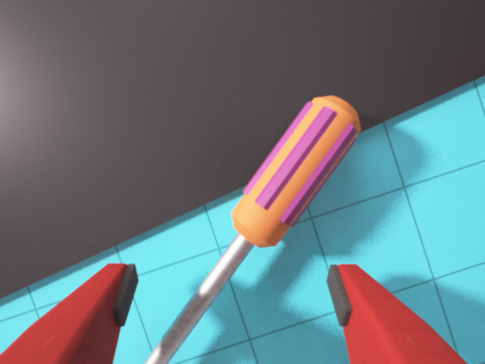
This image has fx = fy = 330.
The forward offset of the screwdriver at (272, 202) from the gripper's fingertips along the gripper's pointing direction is 0.005 m.
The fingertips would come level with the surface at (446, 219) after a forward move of 0.017 m.
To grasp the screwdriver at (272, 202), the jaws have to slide right.
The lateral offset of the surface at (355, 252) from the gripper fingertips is 0.040 m to the right.
